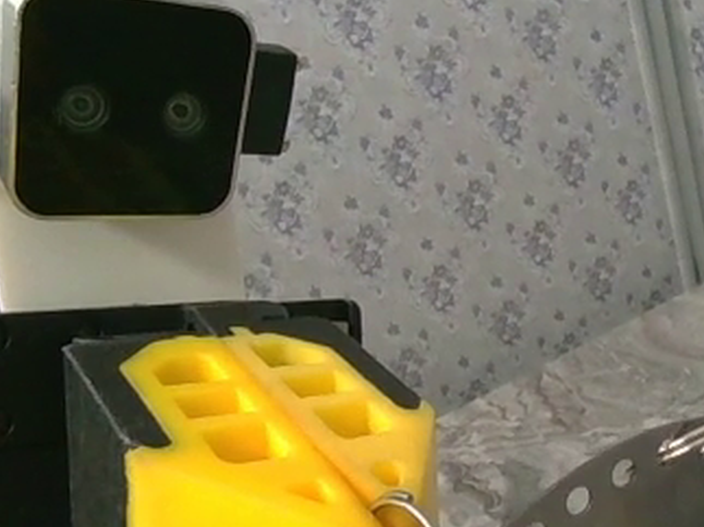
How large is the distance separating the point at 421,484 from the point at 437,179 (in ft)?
2.282

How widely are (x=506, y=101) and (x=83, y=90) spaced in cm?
69.1

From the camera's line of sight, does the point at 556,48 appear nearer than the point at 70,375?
No

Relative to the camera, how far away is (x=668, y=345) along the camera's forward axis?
76.7cm

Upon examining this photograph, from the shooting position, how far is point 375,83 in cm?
76.6

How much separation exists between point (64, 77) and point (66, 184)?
20 mm

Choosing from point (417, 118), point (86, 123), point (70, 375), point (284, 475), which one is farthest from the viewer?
point (417, 118)

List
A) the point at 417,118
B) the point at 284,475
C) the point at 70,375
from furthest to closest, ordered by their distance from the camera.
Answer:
the point at 417,118 → the point at 70,375 → the point at 284,475

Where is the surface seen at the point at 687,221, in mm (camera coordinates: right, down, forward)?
(364, -47, 891)

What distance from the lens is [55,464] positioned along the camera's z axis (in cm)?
16.4

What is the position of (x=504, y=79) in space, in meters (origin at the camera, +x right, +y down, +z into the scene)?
(0.146, -0.175, 0.805)

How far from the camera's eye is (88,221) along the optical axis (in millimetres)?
173

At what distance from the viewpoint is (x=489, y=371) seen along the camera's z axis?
0.862 meters

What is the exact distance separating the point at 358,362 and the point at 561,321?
2.487 ft

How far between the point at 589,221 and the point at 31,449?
773 mm

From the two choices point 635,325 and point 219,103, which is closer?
point 219,103

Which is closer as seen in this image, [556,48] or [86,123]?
[86,123]

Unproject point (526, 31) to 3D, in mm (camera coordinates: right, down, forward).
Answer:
(167, -221, 803)

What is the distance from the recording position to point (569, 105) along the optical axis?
833 mm

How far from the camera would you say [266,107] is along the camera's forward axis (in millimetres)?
181

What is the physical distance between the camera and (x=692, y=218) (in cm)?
88.9

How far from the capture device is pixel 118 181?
0.170m
